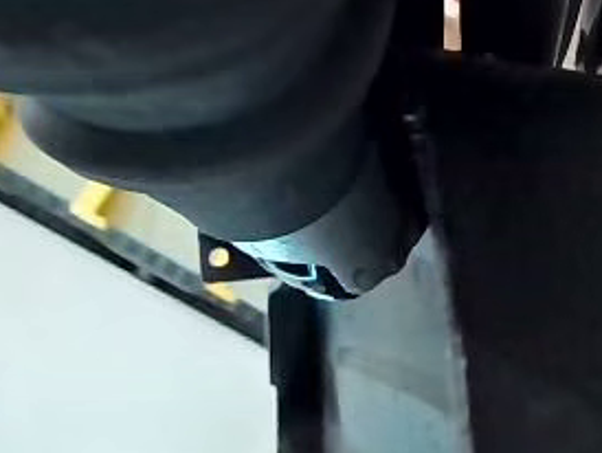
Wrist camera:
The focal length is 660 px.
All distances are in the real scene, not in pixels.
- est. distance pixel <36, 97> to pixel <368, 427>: 11.9 cm
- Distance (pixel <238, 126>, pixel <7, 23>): 1.9 cm
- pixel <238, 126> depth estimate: 6.1 cm
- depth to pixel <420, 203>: 8.2 cm
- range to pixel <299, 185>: 6.9 cm
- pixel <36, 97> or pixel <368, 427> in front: Pixel <36, 97>
